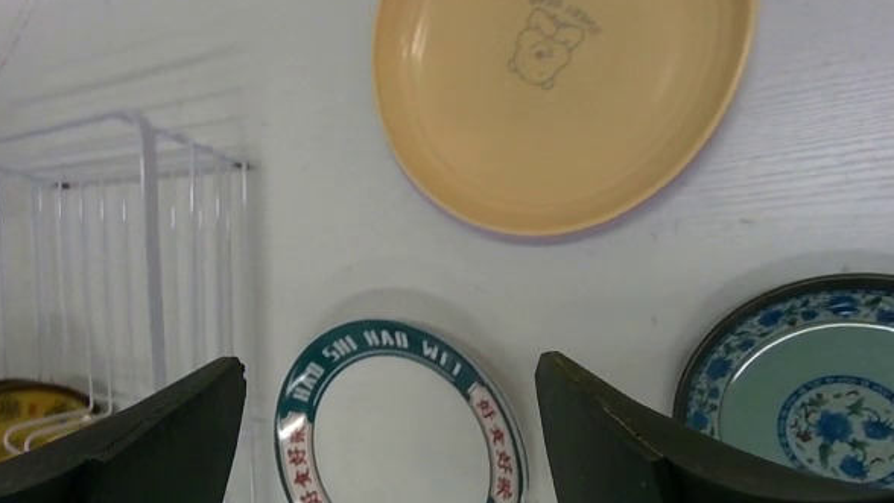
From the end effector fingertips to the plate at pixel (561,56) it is 0.24 m.
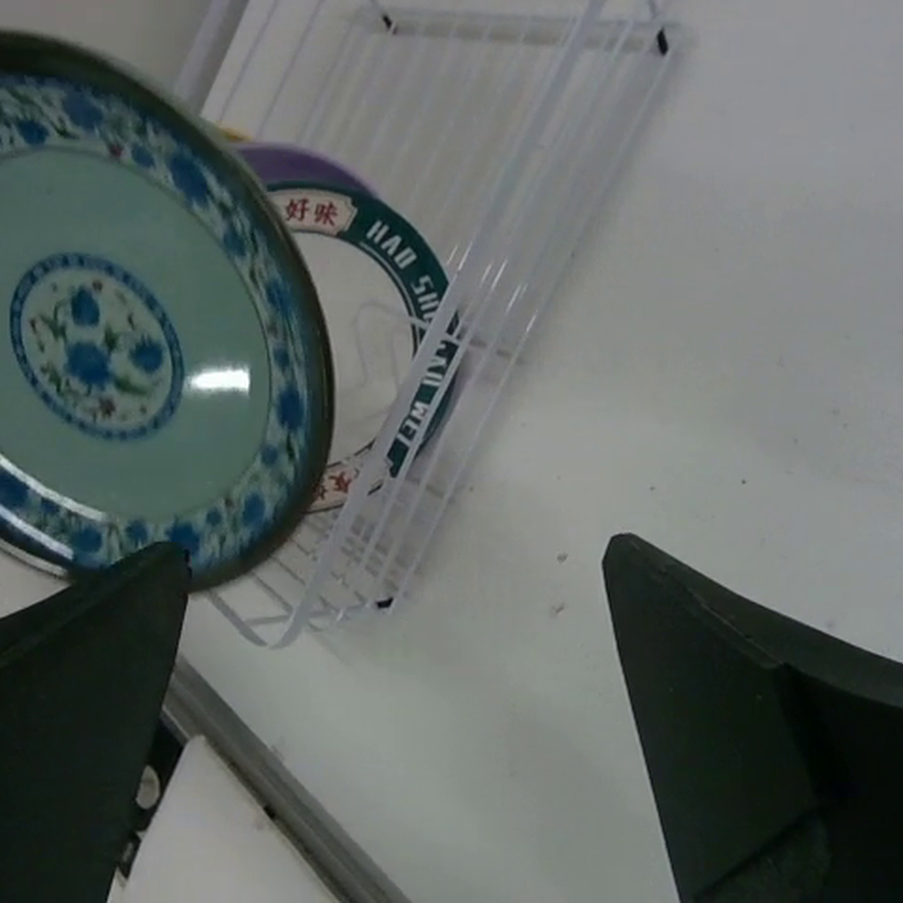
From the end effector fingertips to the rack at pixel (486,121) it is 0.41 m.
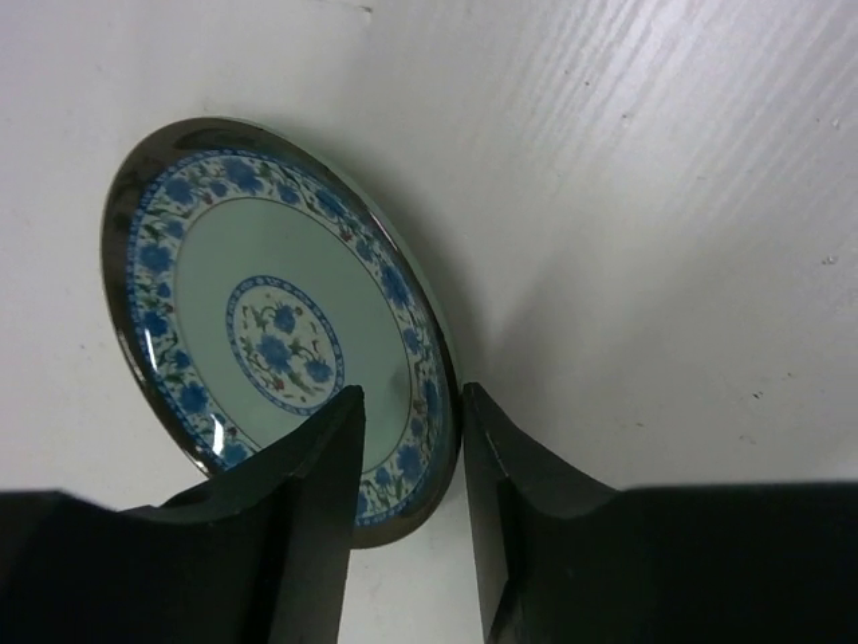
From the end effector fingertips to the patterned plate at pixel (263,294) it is 0.07 m.
